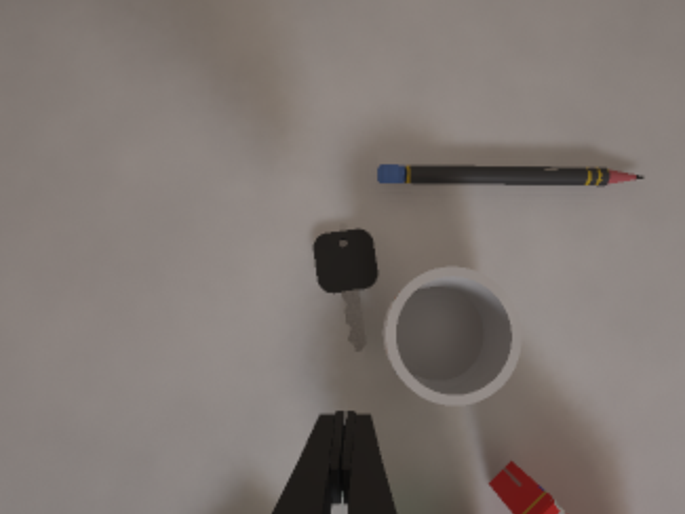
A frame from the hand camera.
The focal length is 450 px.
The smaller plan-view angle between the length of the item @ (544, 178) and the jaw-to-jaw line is 1 deg.
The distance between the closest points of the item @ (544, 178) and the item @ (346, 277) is 0.9 in.
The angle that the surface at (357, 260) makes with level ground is 0 deg.
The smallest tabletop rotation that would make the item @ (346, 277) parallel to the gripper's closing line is 81 deg.
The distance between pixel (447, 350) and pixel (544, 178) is 3.6 in.
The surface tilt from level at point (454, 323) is 0 deg.
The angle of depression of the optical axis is 81 deg.
